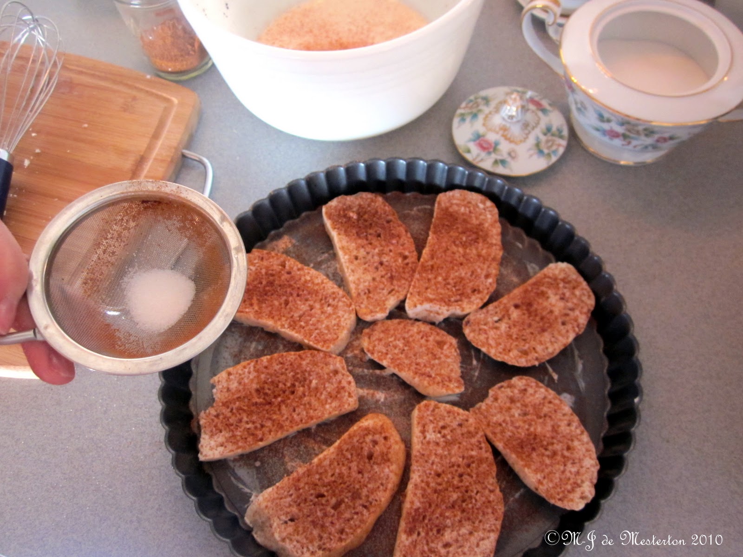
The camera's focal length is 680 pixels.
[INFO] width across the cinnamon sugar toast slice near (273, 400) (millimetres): 44
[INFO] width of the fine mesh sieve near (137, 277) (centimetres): 9.7
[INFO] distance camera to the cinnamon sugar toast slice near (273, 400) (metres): 0.366
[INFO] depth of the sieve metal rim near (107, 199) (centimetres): 34.9
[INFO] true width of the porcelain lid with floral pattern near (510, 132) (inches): 2.9
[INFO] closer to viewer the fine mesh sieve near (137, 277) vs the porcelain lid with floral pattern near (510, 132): fine mesh sieve
